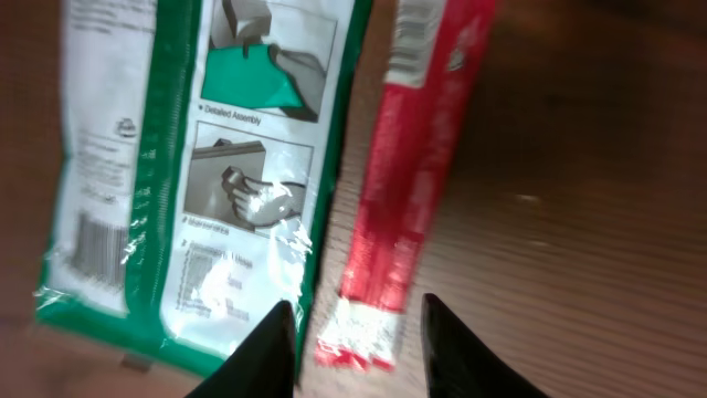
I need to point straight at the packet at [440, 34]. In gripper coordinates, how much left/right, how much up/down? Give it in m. right: 0.032 / up: 0.071
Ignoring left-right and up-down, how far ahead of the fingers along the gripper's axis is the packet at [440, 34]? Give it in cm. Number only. 6.9
